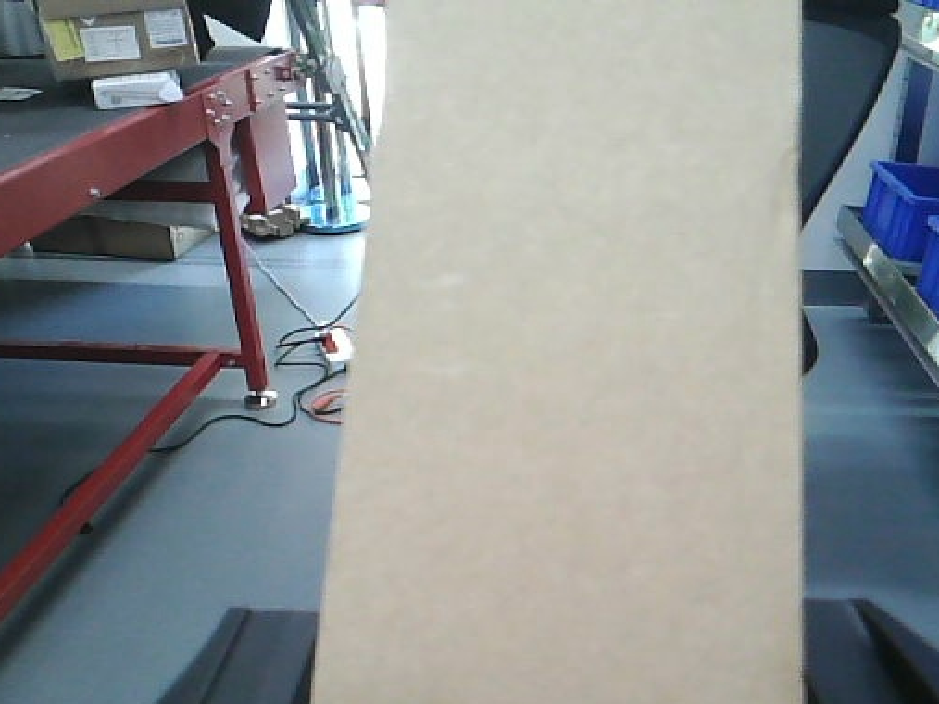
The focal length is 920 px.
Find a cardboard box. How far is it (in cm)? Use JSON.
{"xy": [565, 465], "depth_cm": 8.3}
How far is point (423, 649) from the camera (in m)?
0.081
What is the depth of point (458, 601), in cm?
8.1
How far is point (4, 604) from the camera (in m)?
1.635
